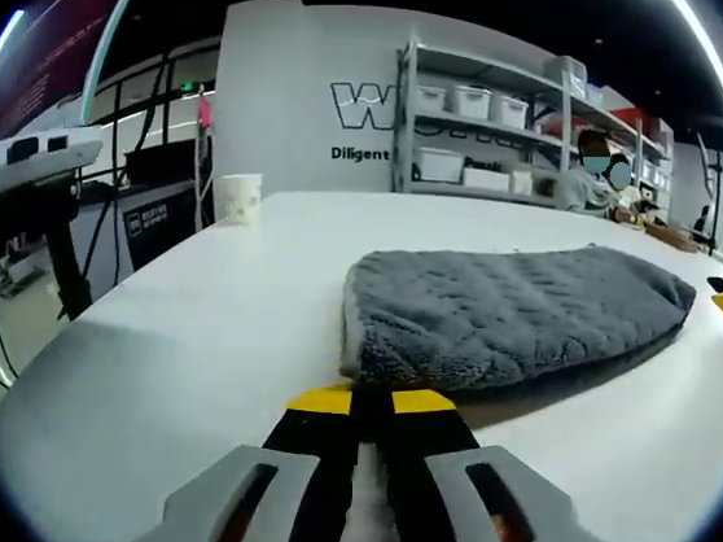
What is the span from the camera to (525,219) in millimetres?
616

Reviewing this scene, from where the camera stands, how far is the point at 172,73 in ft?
6.940

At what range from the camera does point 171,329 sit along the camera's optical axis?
0.160 m

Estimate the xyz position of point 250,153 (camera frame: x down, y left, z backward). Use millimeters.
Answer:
(-1040, 999, -2162)

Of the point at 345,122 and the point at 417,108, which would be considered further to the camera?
the point at 345,122

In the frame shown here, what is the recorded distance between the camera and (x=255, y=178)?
0.424 metres

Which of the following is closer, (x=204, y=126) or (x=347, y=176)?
(x=204, y=126)

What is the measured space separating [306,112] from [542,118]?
8.320 ft

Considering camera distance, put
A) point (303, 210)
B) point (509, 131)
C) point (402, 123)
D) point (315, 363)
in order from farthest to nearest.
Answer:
1. point (402, 123)
2. point (509, 131)
3. point (303, 210)
4. point (315, 363)

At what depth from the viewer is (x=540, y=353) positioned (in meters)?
0.098

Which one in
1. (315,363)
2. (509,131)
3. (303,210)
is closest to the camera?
(315,363)

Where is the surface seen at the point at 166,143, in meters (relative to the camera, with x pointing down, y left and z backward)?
(-1.526, 2.393, -2.456)

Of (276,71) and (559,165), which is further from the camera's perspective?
(559,165)

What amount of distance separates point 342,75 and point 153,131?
249.7 centimetres

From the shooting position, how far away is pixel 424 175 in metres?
2.109

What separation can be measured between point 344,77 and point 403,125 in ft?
2.384

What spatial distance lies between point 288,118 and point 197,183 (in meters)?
0.989

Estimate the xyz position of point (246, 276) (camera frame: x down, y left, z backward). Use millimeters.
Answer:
(6, 111, -251)

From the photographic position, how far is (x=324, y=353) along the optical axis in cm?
15.6

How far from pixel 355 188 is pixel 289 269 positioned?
235.6cm

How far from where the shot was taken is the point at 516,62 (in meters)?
2.009

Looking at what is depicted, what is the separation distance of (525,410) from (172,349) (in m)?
0.208

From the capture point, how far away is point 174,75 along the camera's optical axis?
213.7 centimetres
